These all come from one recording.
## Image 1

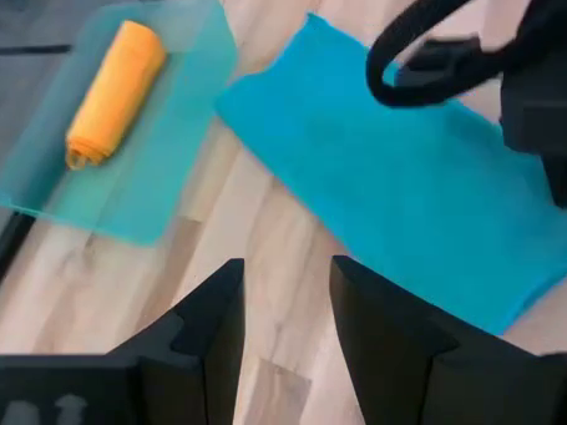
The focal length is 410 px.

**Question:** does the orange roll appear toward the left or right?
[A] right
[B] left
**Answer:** [B]

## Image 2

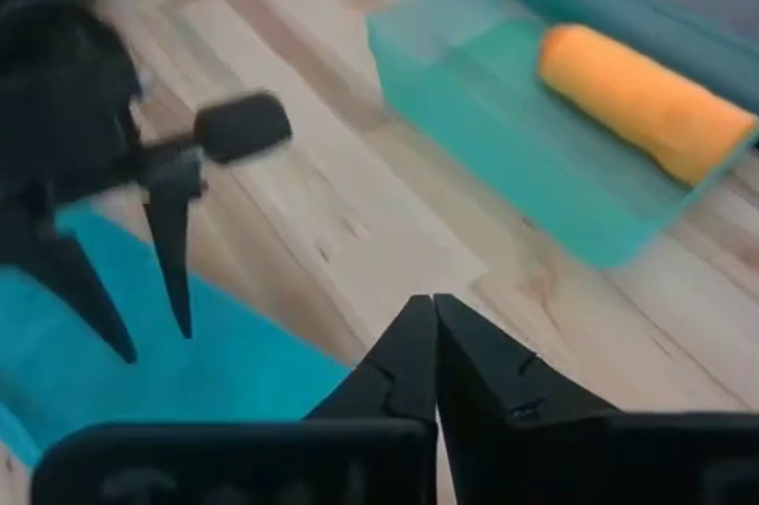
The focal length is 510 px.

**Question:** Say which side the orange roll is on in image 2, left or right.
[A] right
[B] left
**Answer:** [A]

